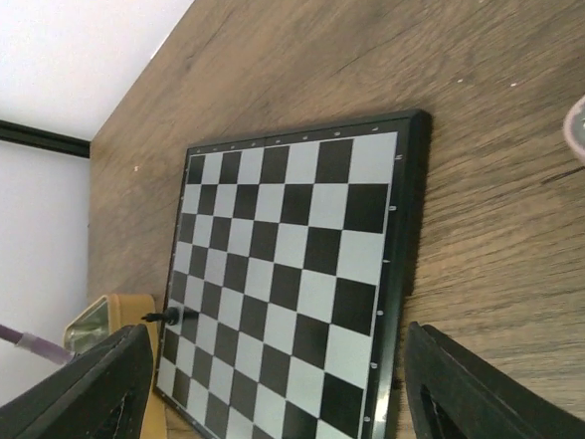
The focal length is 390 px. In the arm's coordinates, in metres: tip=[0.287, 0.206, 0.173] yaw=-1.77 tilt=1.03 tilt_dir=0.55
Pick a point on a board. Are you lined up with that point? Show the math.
Board: pixel (293, 260)
Where the gripper would land if lowered straight down: (277, 350)
Error right in the image ≈ -0.136 m, after correcting for the viewing angle (in raw pixels, the point is right of the landing spot)
Error up in the image ≈ 0.045 m
Image right, in the arm's axes = (cos(yaw), sin(yaw)) = (cos(-1.77), sin(-1.77)) = (-0.198, -0.980)
Image up, in the arm's axes = (-sin(yaw), cos(yaw)) = (0.980, -0.198)
Move = error right × image right + error up × image up = -0.136 × (-0.198, -0.980) + 0.045 × (0.980, -0.198) = (0.071, 0.124) m
New position = tip + move = (0.287, 0.206) + (0.071, 0.124) = (0.358, 0.330) m
Distance to move = √(0.071² + 0.124²) = 0.143 m
Lined up (within 0.02 m)? 0.143 ≥ 0.02, so no
